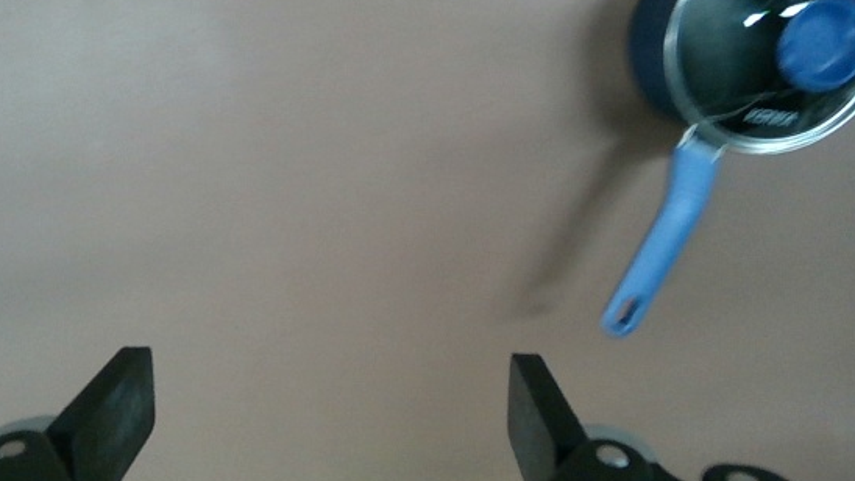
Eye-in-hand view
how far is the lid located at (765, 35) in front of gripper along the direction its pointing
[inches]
Estimated 11.7 in.
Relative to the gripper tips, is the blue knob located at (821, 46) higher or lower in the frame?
The blue knob located at (821, 46) is higher in the frame.
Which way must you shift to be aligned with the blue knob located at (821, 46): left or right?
The blue knob located at (821, 46)? right.
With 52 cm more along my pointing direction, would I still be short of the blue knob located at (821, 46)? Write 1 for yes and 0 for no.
0
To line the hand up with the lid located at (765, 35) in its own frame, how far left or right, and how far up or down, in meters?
In the gripper's frame, pointing the fingers straight at the lid located at (765, 35) calls for a shift of 0.305 m to the right and 0.129 m up.
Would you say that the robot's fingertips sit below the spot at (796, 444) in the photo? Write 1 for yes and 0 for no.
0.
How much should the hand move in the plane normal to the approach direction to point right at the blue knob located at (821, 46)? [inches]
You'd move 12.2 in to the right and 4.6 in up.
